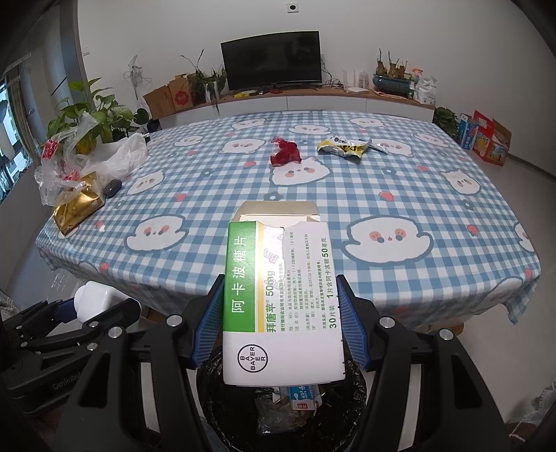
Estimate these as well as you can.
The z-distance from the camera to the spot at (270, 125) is 0.53 metres.
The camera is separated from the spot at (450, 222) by 0.25 metres.
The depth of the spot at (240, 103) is 1.37 metres.
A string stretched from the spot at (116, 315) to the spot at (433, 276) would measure 0.30 metres.
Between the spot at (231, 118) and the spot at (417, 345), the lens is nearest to the spot at (417, 345).
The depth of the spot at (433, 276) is 0.20 metres.
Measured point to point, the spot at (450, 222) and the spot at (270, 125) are 0.48 metres apart.
